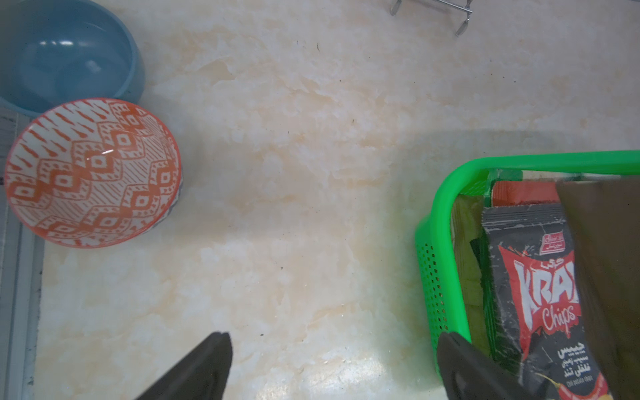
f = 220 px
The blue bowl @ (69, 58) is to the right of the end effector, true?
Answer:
no
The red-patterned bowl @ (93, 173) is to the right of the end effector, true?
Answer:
no
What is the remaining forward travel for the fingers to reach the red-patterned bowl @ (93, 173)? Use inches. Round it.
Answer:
5 in
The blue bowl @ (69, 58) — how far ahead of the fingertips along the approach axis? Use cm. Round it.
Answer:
20 cm
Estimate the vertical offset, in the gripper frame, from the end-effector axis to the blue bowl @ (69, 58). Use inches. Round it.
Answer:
up: 4 in
